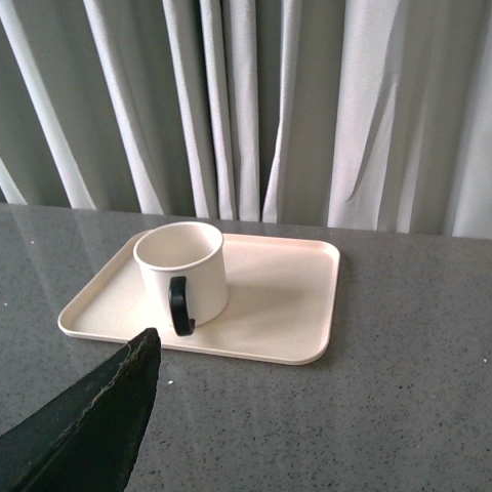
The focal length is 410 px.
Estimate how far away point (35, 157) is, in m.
0.71
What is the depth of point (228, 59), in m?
0.53
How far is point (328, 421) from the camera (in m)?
0.36
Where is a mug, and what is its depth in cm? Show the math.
Location: (178, 255)
Edge pixels: (170, 223), (205, 322)
Size in pixels = sqrt((205 - 170)^2 + (322 - 223)^2) = 105 px
Physical size ≈ 12.3 cm
Distance from the camera = focal length * physical size / size in pixels = 410 * 12.3 / 105 = 48.0 cm
